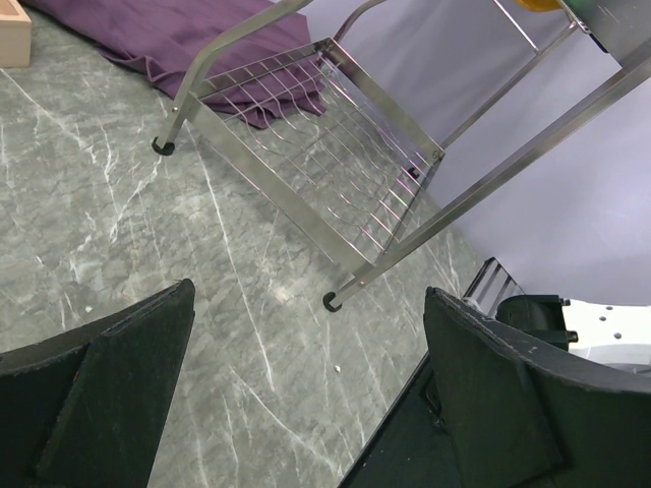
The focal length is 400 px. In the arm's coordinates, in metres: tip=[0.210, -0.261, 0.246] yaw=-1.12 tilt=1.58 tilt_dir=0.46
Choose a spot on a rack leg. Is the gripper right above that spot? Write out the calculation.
Rack leg: pixel (623, 81)
Going straight down, the gripper lands at: (147, 432)
Gap right in the picture ≈ 0.152 m
Gap up in the picture ≈ 0.152 m
Picture right, in the arm's axes = (cos(yaw), sin(yaw)) = (cos(-1.12), sin(-1.12)) = (0.436, -0.900)
Picture up, in the arm's axes = (-sin(yaw), cos(yaw)) = (0.900, 0.436)
Move = gap right × picture right + gap up × picture up = 0.152 × (0.436, -0.900) + 0.152 × (0.900, 0.436) = (0.203, -0.071) m
New position = tip + move = (0.210, -0.261) + (0.203, -0.071) = (0.413, -0.332) m
Distance to move = √(0.203² + (-0.071)²) = 0.215 m
Lined up (within 0.02 m)? 0.215 ≥ 0.02, so no
